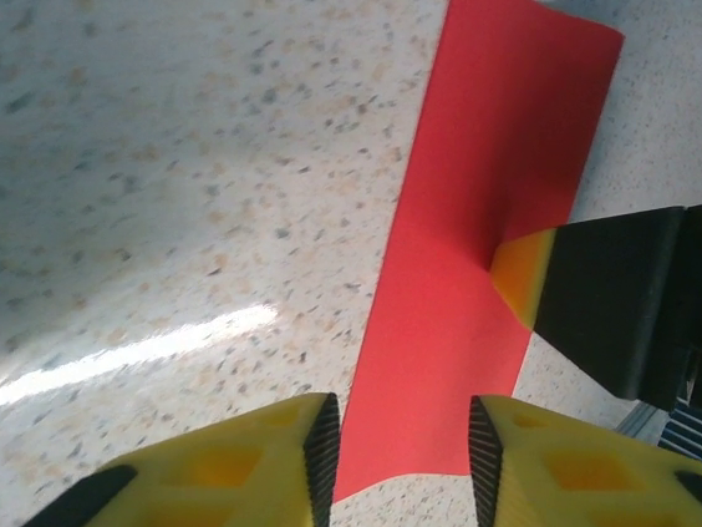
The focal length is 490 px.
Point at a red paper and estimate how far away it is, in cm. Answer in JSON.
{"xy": [523, 70], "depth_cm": 18.5}
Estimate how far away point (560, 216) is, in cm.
24.8
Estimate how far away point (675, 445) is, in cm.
69.1
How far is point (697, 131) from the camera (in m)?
0.382
